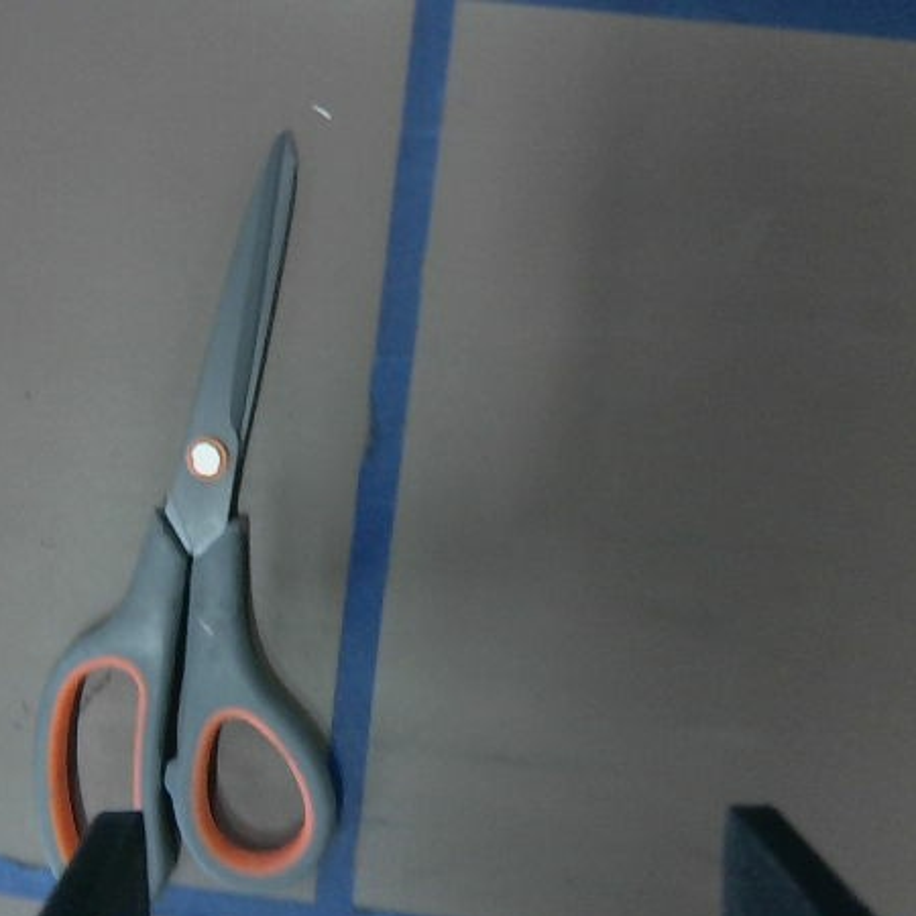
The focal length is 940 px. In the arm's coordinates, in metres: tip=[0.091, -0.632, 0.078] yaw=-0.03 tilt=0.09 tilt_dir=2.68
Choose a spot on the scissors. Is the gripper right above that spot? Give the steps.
Scissors: pixel (180, 632)
Spot straight below the gripper: (431, 691)
Error right in the image ≈ -0.066 m
Error up in the image ≈ 0.016 m
Image right, in the arm's axes = (cos(yaw), sin(yaw)) = (cos(-0.03), sin(-0.03)) = (1.000, -0.030)
Image up, in the arm's axes = (-sin(yaw), cos(yaw)) = (0.030, 1.000)
Move = error right · image right + error up · image up = -0.066 · (1.000, -0.030) + 0.016 · (0.030, 1.000) = (-0.066, 0.018) m
Target = tip + move = (0.091, -0.632) + (-0.066, 0.018) = (0.025, -0.614) m
Length of the move = √((-0.066)² + 0.018²) = 0.068 m
Lined up (within 0.02 m)? 0.068 ≥ 0.02, so no
